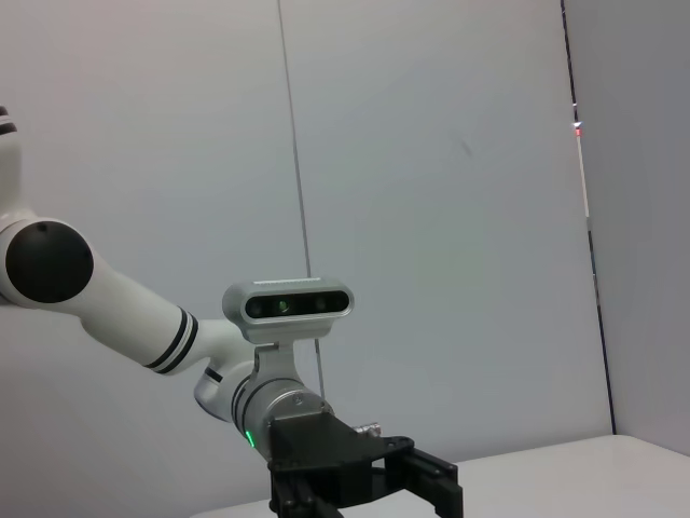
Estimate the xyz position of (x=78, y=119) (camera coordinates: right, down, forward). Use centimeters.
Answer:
(-35.0, -18.1, 84.2)

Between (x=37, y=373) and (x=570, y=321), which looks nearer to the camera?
(x=37, y=373)

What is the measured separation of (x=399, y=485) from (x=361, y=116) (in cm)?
61.1

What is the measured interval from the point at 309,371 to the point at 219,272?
0.19 metres

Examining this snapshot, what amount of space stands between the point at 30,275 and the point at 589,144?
2.546ft

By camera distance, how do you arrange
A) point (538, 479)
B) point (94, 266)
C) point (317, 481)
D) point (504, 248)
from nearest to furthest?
point (317, 481), point (94, 266), point (538, 479), point (504, 248)

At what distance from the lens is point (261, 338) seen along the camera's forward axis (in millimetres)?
467

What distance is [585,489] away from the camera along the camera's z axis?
2.508 feet

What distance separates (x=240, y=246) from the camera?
2.897 ft

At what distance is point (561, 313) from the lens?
97.7 centimetres

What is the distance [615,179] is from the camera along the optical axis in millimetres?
921

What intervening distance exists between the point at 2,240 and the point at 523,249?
2.313 ft

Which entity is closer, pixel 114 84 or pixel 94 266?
pixel 94 266

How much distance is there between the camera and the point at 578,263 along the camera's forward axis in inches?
38.66

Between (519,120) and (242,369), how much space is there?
613mm

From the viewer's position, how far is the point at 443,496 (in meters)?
0.38

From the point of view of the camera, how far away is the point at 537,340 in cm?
97.0

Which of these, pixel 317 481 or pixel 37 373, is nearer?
pixel 317 481

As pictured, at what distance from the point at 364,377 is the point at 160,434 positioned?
28.3cm

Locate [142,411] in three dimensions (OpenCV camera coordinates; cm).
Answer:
(-27.2, 19.6, 85.3)

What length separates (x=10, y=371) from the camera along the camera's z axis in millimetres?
825

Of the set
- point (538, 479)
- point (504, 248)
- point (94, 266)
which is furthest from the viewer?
point (504, 248)

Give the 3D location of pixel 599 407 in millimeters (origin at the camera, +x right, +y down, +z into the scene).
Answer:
(369, 219, 981)
